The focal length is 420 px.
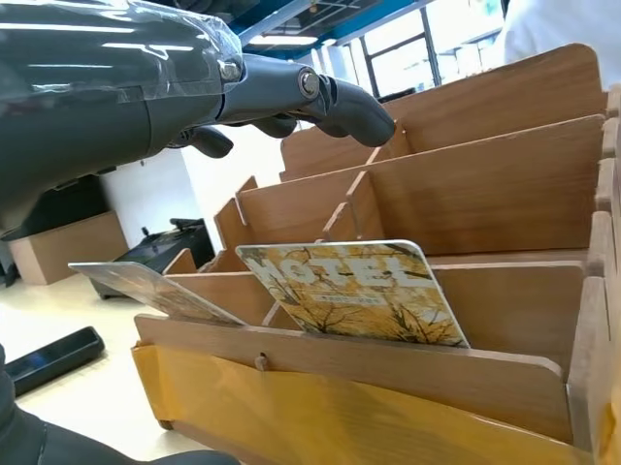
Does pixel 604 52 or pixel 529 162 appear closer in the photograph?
pixel 529 162

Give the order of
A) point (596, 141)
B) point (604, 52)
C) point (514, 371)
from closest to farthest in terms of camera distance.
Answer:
1. point (514, 371)
2. point (596, 141)
3. point (604, 52)

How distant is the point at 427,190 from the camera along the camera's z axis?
0.644ft

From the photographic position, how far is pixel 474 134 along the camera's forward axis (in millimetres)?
223

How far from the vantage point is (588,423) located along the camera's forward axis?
0.09 meters

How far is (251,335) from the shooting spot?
0.15 m

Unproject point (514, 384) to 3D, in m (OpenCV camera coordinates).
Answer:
(0.045, 0.033, 0.095)

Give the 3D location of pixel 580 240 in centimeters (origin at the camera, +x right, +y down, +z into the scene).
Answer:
(10.5, 0.3, 17.0)

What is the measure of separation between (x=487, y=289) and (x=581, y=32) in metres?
0.65

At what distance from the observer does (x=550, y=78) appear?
195mm

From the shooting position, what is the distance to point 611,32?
23.27 inches

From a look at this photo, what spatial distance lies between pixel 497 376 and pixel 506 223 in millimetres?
101

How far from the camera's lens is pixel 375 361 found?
119mm

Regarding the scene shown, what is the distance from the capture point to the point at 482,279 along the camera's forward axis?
121 millimetres

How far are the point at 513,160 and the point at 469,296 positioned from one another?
75 mm

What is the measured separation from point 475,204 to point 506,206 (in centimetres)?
1.2

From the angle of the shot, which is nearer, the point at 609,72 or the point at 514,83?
the point at 514,83

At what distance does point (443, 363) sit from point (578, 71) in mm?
155

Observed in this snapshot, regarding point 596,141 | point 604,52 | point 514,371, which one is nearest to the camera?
point 514,371

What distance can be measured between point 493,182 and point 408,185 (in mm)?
36

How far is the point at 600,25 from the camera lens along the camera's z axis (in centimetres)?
59.3

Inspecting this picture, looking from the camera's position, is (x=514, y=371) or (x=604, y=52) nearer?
(x=514, y=371)

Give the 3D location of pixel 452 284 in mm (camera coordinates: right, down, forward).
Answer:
(42, 15, 127)
